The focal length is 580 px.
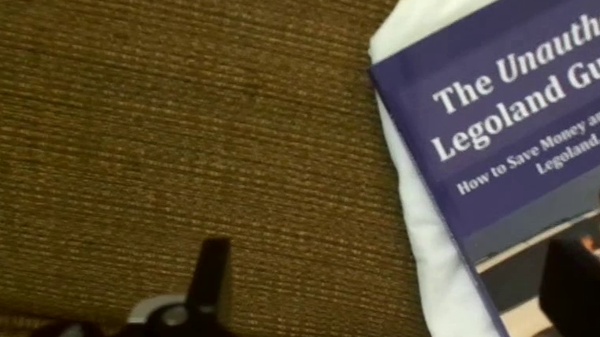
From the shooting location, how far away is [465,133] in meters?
0.255

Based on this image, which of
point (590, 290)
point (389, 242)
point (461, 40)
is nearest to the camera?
point (590, 290)

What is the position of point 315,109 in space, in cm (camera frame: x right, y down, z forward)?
(0.7, -2.7, 27.1)

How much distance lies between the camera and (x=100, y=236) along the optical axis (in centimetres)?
26.8

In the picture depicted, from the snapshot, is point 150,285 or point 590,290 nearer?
point 590,290

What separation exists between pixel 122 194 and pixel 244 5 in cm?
10.4

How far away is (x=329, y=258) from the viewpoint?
0.279 meters

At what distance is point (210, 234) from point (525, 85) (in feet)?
0.511

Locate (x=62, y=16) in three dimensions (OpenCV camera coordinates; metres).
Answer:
(-0.107, -0.068, 0.259)

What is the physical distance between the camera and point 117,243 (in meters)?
0.269

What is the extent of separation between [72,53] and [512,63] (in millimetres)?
194

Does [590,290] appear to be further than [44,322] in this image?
No

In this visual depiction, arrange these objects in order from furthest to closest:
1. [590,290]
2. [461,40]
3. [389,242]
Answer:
[389,242]
[461,40]
[590,290]

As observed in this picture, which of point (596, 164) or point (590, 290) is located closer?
point (590, 290)

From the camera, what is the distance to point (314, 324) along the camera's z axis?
0.937 ft

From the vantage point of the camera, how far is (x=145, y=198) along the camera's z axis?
268 millimetres

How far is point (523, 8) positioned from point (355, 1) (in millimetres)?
72

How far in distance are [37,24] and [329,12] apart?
5.17 inches

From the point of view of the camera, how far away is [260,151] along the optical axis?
0.271m

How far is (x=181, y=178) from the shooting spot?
0.269m

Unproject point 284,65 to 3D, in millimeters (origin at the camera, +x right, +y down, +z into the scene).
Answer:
(-8, -47, 268)

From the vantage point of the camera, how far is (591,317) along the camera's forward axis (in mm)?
138

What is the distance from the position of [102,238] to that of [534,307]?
199mm
